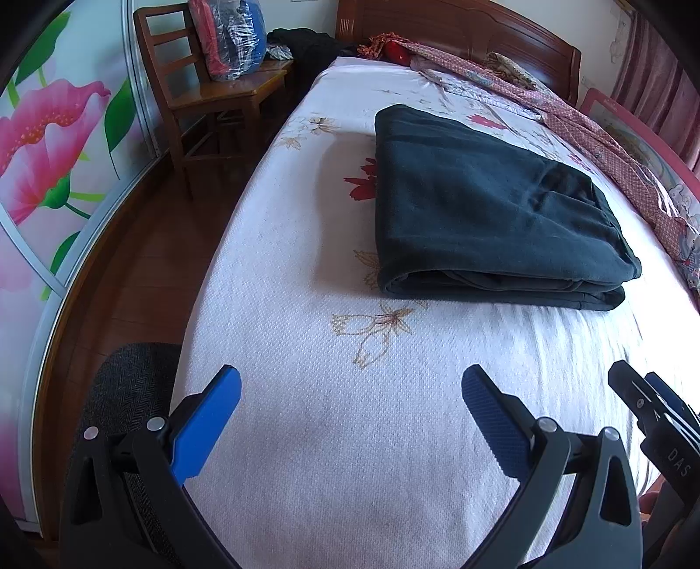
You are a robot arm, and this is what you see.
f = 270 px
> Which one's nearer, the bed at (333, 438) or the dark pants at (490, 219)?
The bed.
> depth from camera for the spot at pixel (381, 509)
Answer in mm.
106 millimeters.
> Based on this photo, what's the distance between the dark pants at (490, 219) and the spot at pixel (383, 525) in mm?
205 millimeters.
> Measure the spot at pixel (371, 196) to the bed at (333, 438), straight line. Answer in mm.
197 millimeters.
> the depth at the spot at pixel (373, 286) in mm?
181 millimeters.
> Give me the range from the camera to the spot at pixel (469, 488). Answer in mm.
112 millimeters.
